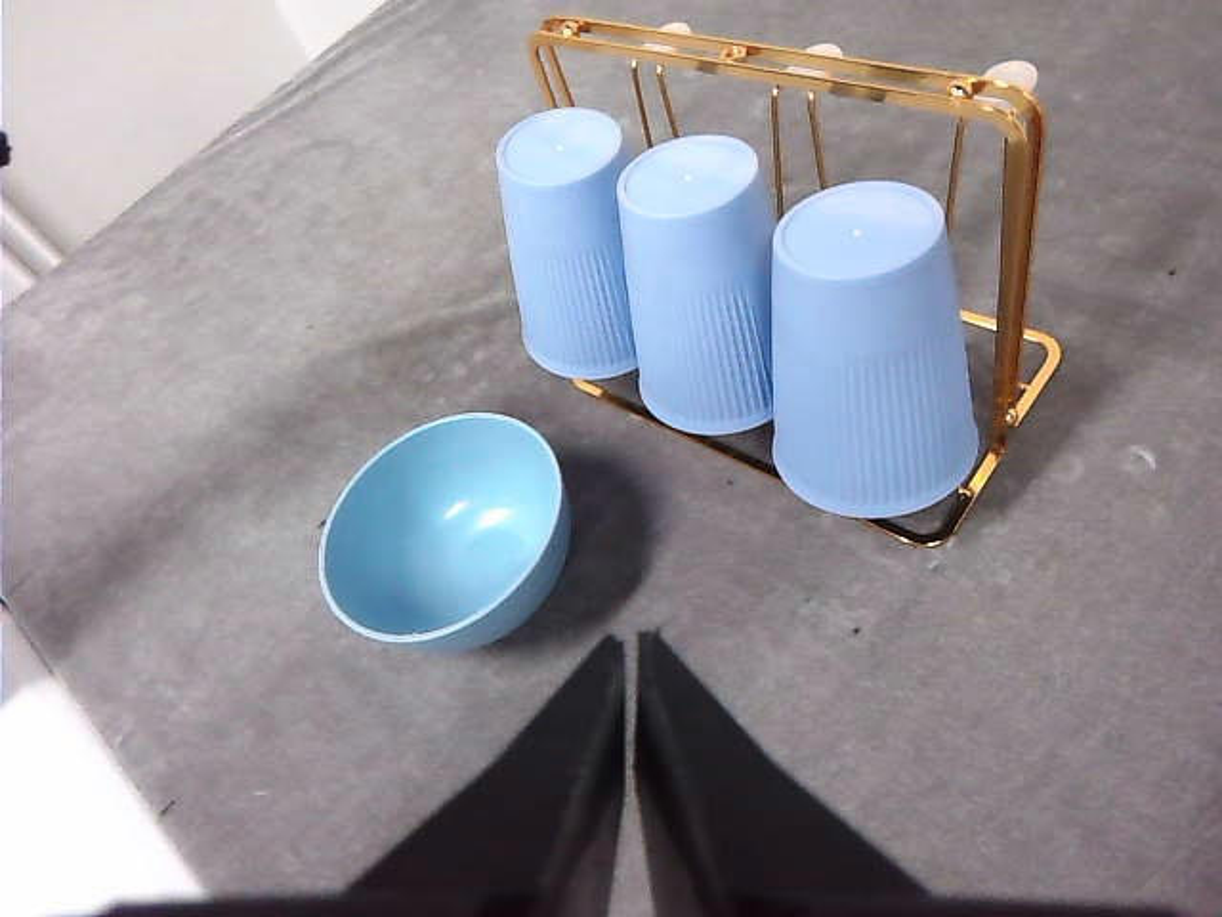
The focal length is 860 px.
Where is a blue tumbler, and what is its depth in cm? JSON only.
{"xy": [562, 157], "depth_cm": 37.0}
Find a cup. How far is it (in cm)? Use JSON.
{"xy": [694, 199], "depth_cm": 32.6}
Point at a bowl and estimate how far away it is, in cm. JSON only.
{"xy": [443, 549], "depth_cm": 43.7}
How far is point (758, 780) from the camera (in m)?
0.082
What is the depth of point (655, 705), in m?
0.098
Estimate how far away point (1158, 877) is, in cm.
28.2
